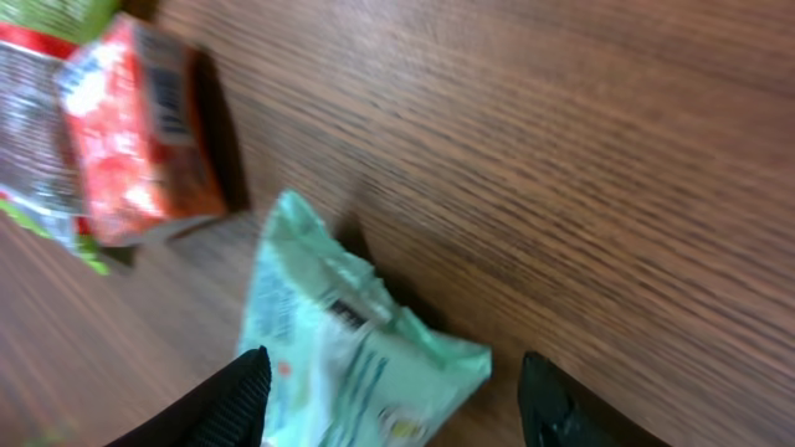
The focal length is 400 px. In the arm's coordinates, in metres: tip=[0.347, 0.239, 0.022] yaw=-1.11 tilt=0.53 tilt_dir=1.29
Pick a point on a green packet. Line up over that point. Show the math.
Green packet: at (377, 376)
Where the gripper would land: (399, 363)
Offset right in the image ≈ -0.005 m
Offset up in the image ≈ -0.003 m
Image right, in the arm's axes = (cos(yaw), sin(yaw)) = (cos(-1.11), sin(-1.11)) = (0.445, -0.896)
Image up, in the arm's axes = (-sin(yaw), cos(yaw)) = (0.896, 0.445)
Move = offset right · image right + offset up · image up = -0.005 · (0.445, -0.896) + (-0.003) · (0.896, 0.445) = (-0.005, 0.003) m
Goal = tip + move = (0.347, 0.239) + (-0.005, 0.003) = (0.342, 0.242) m
Length of the move = √((-0.005)² + 0.003²) = 0.006 m
Lined up before the move (within 0.02 m)? 0.006 < 0.02, so yes
